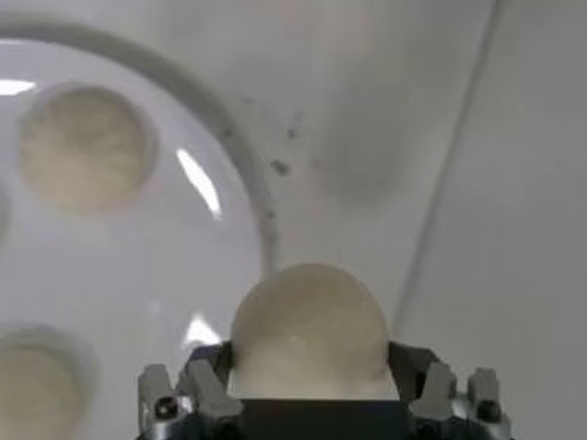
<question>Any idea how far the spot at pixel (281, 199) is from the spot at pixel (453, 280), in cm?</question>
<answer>16.0</answer>
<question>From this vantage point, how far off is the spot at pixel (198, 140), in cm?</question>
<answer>35.6</answer>
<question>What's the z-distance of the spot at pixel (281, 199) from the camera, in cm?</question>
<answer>40.6</answer>
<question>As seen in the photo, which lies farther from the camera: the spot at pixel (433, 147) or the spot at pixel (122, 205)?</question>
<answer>spot at pixel (433, 147)</answer>
